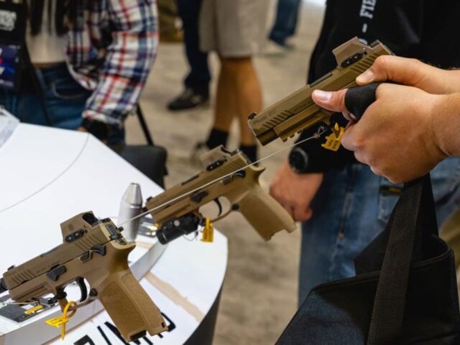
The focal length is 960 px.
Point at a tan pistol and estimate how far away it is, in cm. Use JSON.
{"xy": [301, 100], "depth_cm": 108.2}
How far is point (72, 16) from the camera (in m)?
1.446
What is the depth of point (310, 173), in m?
1.363
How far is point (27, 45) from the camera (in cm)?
142.8
